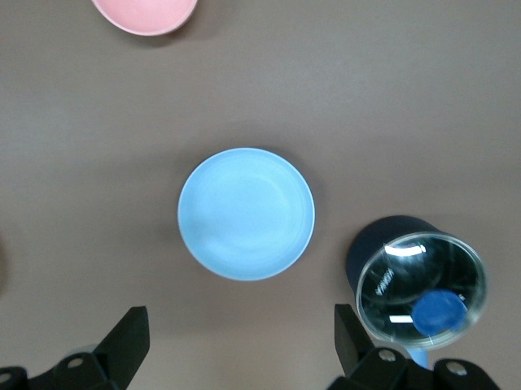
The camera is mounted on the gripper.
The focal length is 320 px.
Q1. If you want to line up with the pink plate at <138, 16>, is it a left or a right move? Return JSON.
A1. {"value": "left"}

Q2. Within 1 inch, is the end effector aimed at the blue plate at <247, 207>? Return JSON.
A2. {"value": true}

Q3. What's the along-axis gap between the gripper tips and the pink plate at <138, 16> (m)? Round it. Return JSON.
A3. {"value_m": 0.29}

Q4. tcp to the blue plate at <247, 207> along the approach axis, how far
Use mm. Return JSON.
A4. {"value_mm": 315}

